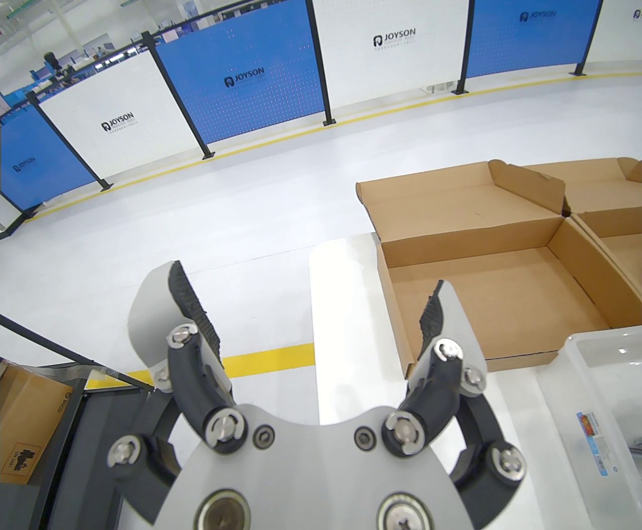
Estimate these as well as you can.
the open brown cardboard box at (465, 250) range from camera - 43 centimetres.
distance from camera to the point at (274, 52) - 202 centimetres.
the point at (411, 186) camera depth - 56 centimetres.
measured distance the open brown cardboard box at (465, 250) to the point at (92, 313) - 200 centimetres.
